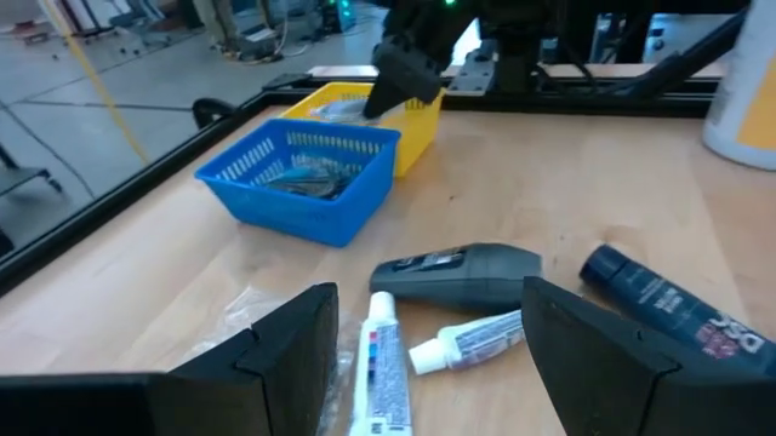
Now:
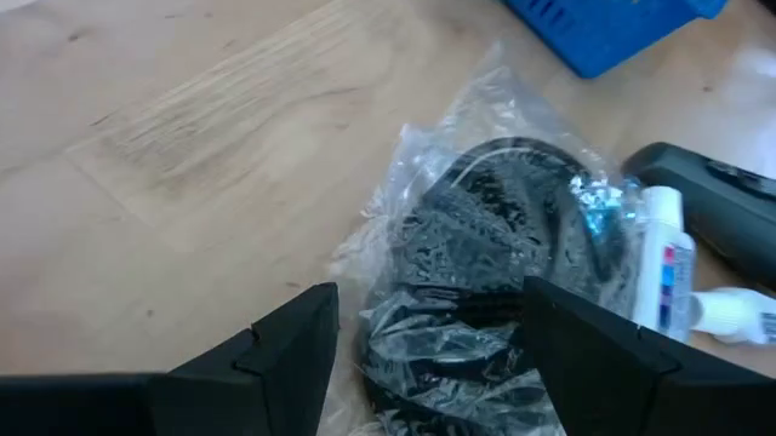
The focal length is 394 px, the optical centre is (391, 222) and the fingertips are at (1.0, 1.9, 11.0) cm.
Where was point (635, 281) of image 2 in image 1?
[356, 361]
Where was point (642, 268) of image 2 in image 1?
[359, 351]
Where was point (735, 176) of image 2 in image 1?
[410, 264]
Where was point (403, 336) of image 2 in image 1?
out of view
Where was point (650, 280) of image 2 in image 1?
[362, 357]
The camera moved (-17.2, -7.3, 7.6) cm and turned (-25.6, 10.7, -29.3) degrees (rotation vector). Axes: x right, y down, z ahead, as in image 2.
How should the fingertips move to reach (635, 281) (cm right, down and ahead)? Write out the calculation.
In image 1: (356, 361)
Lens distortion: small
Without the rotation = (356, 361) rotated by (25.6, -10.7, 29.3) degrees = (264, 135)
Disparity in x = 264 - 635 = -371 px
Pixels from centre = 264 - 391 = -127 px
Depth = (focal length * move right - pixels from centre * move ahead) / disparity = (394 * (-17.2) - (-127) * 7.6) / (-371) = (-6776.8 - (-965.2)) / (-371) = -5811.6 / (-371) = 15.7 cm
Right of the camera: about 9.9 cm
Down from the camera: about 2.4 cm
From the fingertips = (right, down, depth) - fingertips = (9.9, 2.4, 15.7) - (1.0, 1.9, 11.0) = (8.9, 0.5, 4.7) cm
Is that point where the fingertips would close? no
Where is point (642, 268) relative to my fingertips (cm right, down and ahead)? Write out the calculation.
In image 1: (359, 351)
Lens distortion: small
Without the rotation = (359, 351) rotated by (25.6, -10.7, 29.3) degrees = (271, 127)
Disparity in x = 271 - 642 = -371 px
Pixels from centre = 271 - 391 = -120 px
Depth = (focal length * move right - pixels from centre * move ahead) / disparity = (394 * (-17.2) - (-120) * 7.6) / (-371) = (-6776.8 - (-912)) / (-371) = -5864.8 / (-371) = 15.8 cm
Right of the camera = (x - centre x) * depth / focal length = (642 - 391) * 15.8 / 394 = 10.1 cm
Down from the camera = (y - centre y) * depth / focal length = (268 - 222) * 15.8 / 394 = 1.8 cm
From the fingertips = (right, down, depth) - fingertips = (10.1, 1.8, 15.8) - (1.0, 1.9, 11.0) = (9.1, -0.1, 4.8) cm
Is that point where the fingertips would close? no
